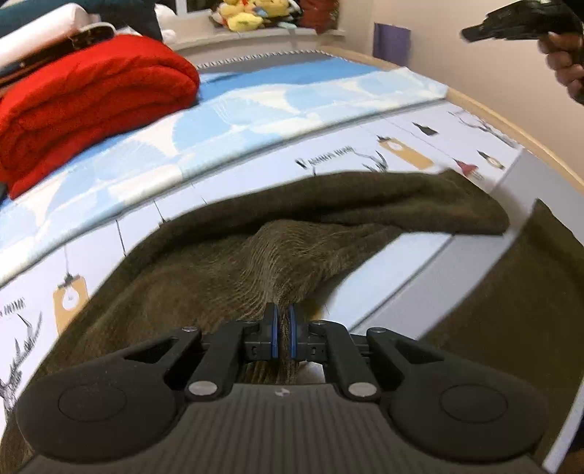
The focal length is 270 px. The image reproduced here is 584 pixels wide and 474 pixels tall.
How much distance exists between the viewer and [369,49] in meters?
1.128

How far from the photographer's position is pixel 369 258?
311mm

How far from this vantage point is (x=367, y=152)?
47.1 centimetres

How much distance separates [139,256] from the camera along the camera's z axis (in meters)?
0.257

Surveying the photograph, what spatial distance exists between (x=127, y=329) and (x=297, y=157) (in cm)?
37.2

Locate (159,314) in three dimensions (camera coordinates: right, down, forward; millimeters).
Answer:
(-112, 63, 220)

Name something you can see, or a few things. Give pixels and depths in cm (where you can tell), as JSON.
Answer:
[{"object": "folded red blanket", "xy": [84, 106], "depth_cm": 40.7}, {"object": "printed play mat", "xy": [431, 153], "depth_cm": 48.8}, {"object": "brown pants", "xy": [255, 263]}]

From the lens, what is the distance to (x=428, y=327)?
0.247 meters

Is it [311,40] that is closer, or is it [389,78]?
[389,78]

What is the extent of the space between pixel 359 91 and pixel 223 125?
0.453 meters

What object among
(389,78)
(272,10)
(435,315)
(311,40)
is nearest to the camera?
(435,315)

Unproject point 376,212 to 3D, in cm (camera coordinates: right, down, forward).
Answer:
(11.5, -4.0, 32.6)

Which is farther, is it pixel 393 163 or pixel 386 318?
pixel 393 163

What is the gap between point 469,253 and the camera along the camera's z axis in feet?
1.029

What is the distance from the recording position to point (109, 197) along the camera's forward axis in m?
0.381

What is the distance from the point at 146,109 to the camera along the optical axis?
1.719 ft

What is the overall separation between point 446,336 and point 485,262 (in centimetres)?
14.7

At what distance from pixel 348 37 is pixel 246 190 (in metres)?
1.378
